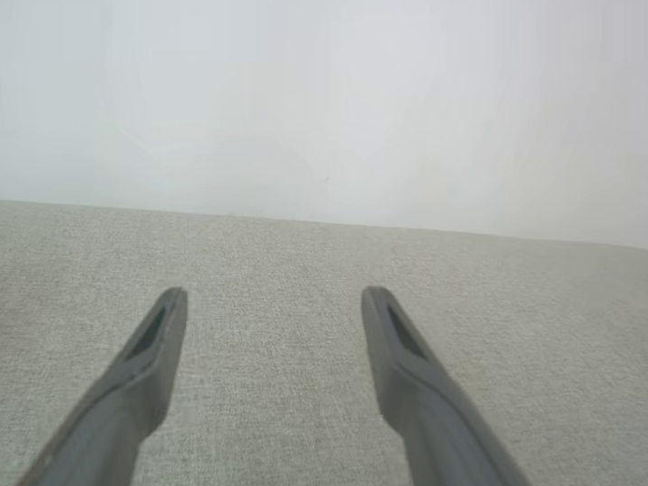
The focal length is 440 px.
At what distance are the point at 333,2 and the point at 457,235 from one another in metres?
0.28

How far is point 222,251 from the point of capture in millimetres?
325

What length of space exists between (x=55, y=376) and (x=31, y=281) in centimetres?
8.5

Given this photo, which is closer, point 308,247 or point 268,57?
point 308,247

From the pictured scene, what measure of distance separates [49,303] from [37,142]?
326 millimetres

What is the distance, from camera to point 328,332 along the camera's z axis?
0.26 meters

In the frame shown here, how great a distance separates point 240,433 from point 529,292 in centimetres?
28.5

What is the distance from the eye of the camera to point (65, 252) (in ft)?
0.91

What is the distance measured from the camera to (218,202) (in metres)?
0.56

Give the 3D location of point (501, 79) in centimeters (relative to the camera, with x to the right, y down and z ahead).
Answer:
(22.1, -20.1, 59.7)

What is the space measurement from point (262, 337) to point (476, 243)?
0.29 metres

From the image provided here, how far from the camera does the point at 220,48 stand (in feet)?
1.59

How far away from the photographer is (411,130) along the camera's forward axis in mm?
591

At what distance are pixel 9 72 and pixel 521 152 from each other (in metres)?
0.64

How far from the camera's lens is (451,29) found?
0.55m

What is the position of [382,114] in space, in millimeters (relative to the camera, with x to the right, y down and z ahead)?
(72, -155, 571)

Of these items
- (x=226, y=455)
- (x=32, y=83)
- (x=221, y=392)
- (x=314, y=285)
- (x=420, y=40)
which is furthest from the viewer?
(x=420, y=40)

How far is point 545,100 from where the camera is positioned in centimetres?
62.8

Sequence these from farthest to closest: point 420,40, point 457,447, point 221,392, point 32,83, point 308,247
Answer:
1. point 420,40
2. point 32,83
3. point 308,247
4. point 221,392
5. point 457,447

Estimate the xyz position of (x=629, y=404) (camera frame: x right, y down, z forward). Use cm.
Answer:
(18.4, 9.8, 27.2)

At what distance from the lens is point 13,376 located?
0.583 ft

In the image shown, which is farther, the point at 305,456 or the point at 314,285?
the point at 314,285

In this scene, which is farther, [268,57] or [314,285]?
[268,57]
